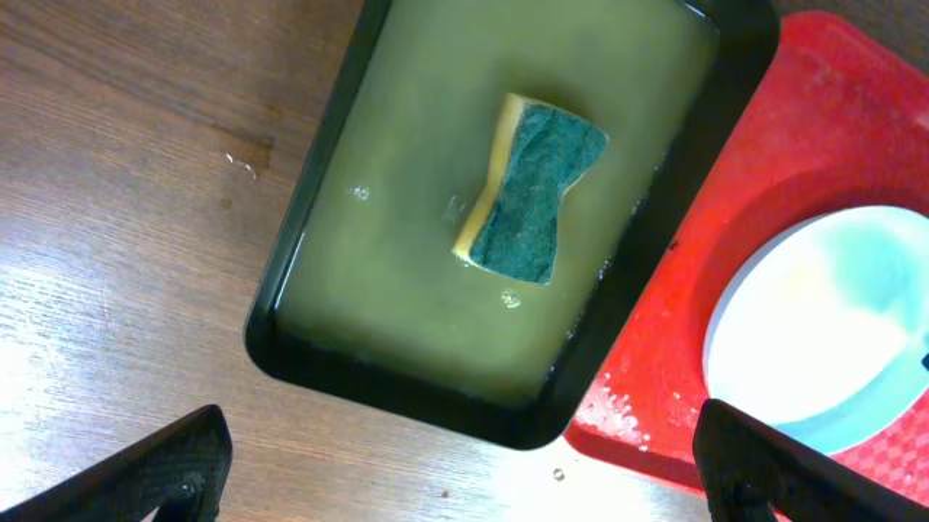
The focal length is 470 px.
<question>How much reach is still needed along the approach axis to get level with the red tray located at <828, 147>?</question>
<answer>228 millimeters</answer>
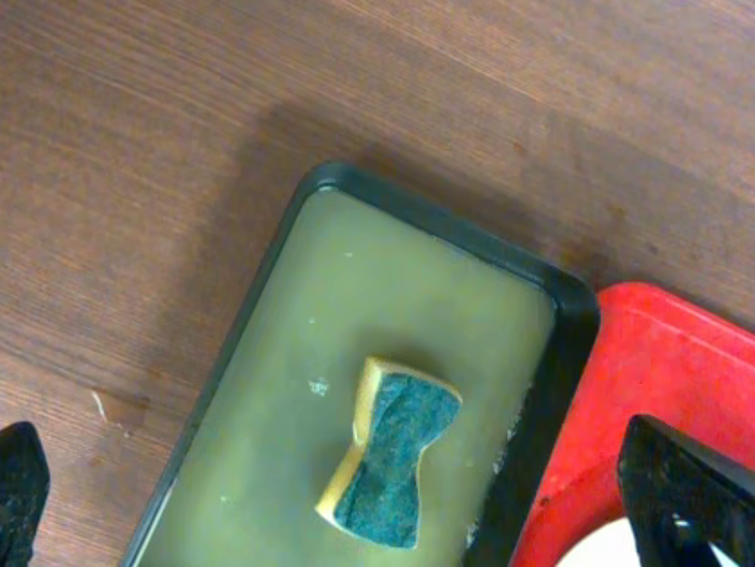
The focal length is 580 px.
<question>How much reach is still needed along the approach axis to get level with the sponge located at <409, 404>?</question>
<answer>178 millimeters</answer>
